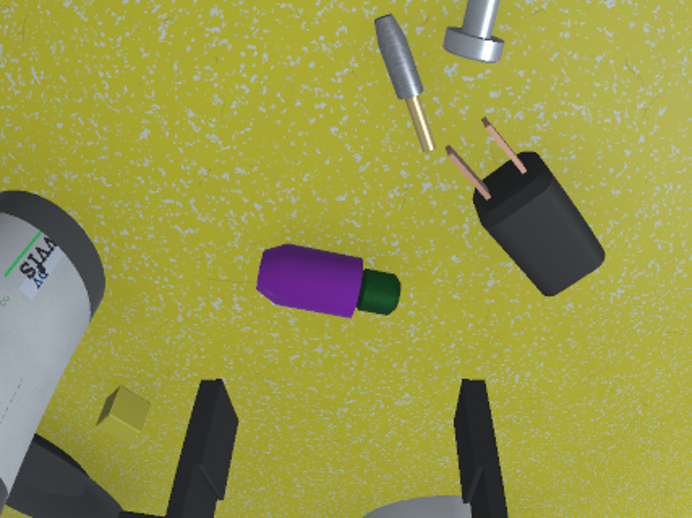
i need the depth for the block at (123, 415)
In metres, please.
0.204 m or so.
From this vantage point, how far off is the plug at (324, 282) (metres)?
The plug at (324, 282) sits about 0.147 m away.
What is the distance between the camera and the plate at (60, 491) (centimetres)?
Roughly 29.8 cm from the viewpoint.
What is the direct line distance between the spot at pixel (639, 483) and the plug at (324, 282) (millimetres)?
roughly 287 mm
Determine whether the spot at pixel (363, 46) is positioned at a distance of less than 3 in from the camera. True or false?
false
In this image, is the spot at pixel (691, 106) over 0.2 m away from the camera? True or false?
false
